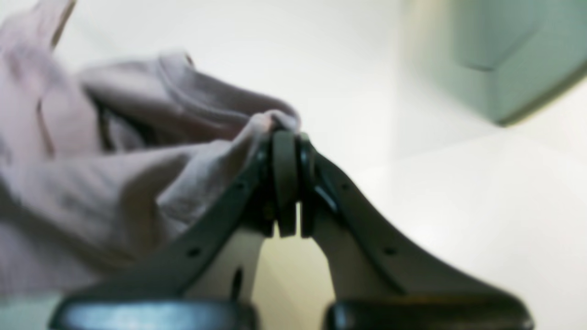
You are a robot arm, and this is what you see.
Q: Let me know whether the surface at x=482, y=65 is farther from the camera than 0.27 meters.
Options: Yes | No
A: Yes
